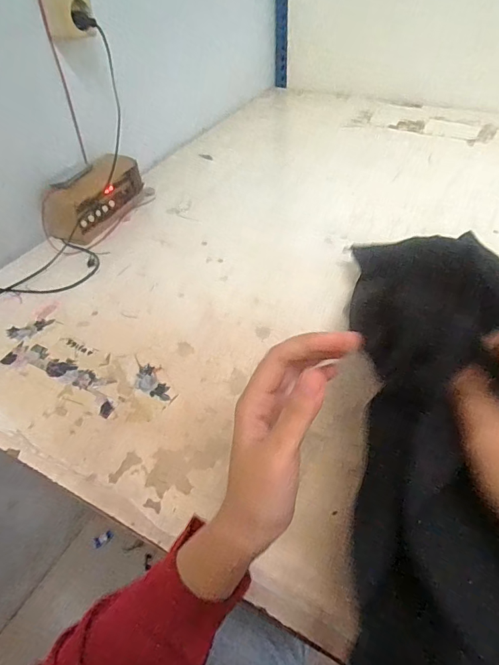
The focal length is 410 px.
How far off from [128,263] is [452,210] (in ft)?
1.89

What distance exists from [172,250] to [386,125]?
0.67 m

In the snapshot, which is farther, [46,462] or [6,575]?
[6,575]

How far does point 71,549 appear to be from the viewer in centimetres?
107.2

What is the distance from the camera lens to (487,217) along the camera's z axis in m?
0.72

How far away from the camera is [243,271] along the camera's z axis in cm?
64.7

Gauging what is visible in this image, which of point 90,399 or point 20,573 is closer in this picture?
point 90,399

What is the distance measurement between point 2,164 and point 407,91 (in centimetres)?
103.8

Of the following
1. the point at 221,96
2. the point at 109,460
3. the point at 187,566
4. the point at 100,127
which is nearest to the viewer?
the point at 187,566

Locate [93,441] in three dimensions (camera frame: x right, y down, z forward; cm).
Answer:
(-17.2, 12.0, 45.5)

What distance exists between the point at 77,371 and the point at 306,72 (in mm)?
1104

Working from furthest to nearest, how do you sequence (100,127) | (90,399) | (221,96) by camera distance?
(221,96), (100,127), (90,399)

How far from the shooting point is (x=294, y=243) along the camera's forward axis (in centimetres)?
68.9

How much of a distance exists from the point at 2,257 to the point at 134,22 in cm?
49.7

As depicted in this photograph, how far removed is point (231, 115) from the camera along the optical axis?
1.09 meters

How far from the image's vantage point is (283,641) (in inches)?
20.07

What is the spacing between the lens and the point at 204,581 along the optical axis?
0.816 ft

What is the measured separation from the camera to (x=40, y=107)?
64.5 centimetres

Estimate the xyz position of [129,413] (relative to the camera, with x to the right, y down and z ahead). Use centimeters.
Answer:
(-14.0, 9.4, 47.9)

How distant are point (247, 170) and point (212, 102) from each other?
29.5 centimetres

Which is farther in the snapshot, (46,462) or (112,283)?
(112,283)

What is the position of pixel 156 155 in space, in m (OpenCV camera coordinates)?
(-0.207, -0.395, 0.920)

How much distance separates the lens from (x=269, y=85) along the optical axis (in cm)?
121.6
